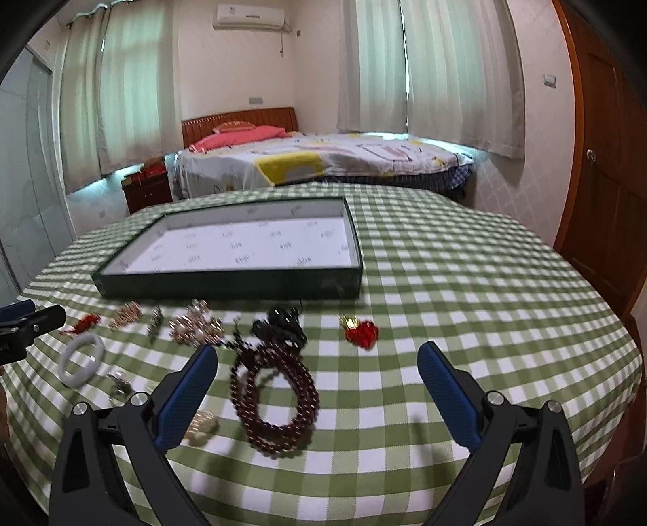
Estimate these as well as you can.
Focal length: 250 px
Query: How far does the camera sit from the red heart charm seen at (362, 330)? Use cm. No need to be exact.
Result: 18 centimetres
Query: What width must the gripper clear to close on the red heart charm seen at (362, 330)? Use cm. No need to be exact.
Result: 2 centimetres
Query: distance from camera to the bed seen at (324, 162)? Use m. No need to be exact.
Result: 0.73 metres
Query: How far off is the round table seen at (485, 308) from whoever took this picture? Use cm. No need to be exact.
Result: 20 centimetres
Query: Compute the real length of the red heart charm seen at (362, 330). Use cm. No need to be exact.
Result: 3 centimetres
